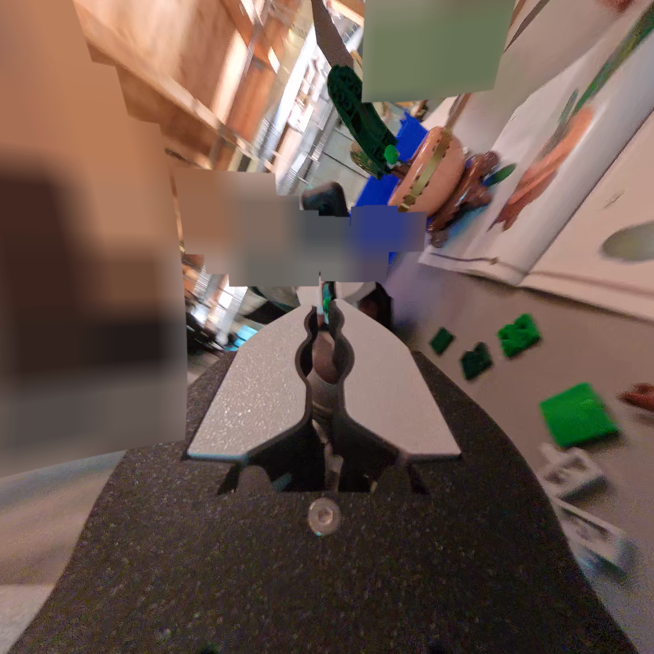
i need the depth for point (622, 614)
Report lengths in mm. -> Approximately 63 mm.
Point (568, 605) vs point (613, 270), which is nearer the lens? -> Point (568, 605) is nearer.
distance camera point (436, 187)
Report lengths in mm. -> Somewhere near 240 mm.
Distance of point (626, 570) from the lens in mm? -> 65 mm, roughly.
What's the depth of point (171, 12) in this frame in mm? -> 2786 mm.
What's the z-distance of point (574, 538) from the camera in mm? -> Depth: 74 mm.
